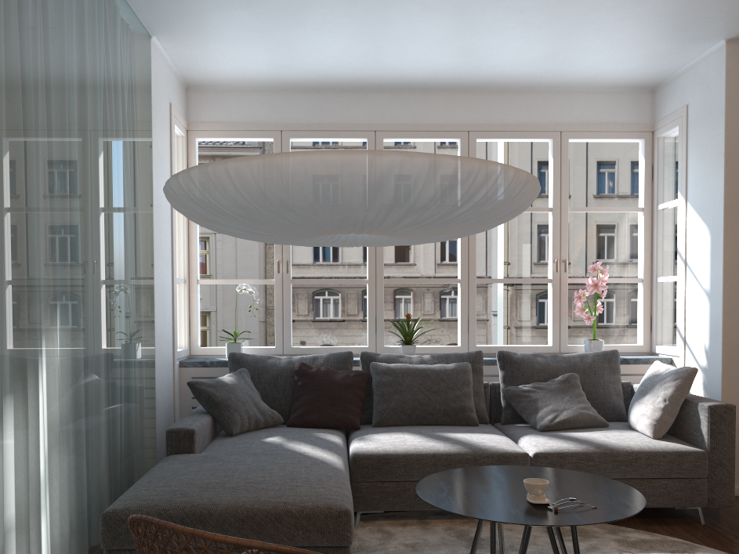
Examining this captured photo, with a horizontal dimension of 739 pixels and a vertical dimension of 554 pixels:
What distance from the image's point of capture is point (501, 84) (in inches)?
203

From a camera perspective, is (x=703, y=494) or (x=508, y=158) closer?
(x=703, y=494)

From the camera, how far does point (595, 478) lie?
110 inches

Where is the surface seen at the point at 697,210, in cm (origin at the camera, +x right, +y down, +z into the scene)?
(215, -43, 463)

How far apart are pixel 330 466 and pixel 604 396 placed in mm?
2120

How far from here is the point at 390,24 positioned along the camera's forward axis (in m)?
4.08

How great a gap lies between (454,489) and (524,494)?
0.86ft

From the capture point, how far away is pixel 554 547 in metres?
2.42

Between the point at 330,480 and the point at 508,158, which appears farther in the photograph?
the point at 508,158

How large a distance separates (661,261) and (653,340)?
13.0 metres

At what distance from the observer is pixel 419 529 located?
354cm

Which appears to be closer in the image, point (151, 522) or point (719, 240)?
point (151, 522)

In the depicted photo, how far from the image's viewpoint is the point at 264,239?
2798mm

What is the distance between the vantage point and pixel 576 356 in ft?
15.1

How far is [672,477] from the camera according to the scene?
12.0ft

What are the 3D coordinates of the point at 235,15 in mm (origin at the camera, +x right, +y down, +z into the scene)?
(-740, -1437, 3926)

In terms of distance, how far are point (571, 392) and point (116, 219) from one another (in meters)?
2.86

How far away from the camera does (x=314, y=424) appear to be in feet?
13.6

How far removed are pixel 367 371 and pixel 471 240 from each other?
4.45ft

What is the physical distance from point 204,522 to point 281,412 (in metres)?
1.76

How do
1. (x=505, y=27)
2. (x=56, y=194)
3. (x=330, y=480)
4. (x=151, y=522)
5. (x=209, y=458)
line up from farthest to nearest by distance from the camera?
(x=505, y=27) > (x=209, y=458) > (x=330, y=480) > (x=56, y=194) > (x=151, y=522)

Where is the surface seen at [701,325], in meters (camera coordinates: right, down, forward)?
(2.16, 0.32, 4.53)

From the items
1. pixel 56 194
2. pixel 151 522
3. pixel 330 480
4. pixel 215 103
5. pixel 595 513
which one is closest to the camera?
pixel 151 522
